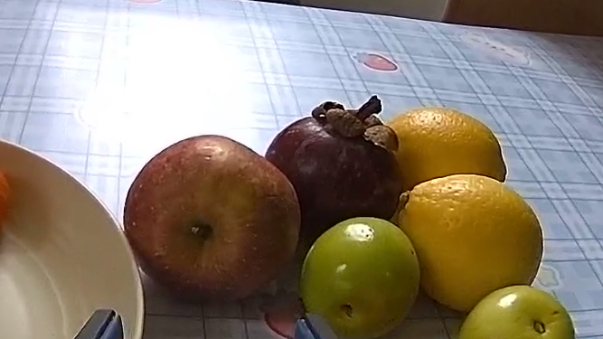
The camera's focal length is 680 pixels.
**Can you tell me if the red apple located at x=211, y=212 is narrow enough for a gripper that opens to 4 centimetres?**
Nope

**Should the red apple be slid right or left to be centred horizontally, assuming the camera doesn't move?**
Right

